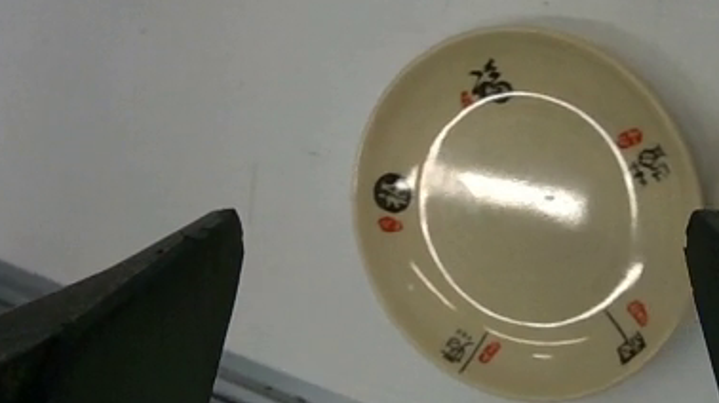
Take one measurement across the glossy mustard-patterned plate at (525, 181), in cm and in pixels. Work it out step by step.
True size ≈ 14.6 cm
Opposite edges: (507, 393), (542, 32)
Size in pixels = sqrt((542 - 507)^2 + (393 - 32)^2) = 363 px
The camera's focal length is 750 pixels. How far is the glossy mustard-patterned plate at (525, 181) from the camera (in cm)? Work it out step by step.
Depth = focal length * true size / size in pixels = 750 * 14.6 / 363 = 30.2 cm
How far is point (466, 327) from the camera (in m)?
0.316
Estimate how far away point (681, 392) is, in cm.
28.6
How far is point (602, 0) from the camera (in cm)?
29.1
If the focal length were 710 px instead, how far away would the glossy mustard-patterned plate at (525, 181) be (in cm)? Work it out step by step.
Depth = focal length * true size / size in pixels = 710 * 14.6 / 363 = 28.6 cm
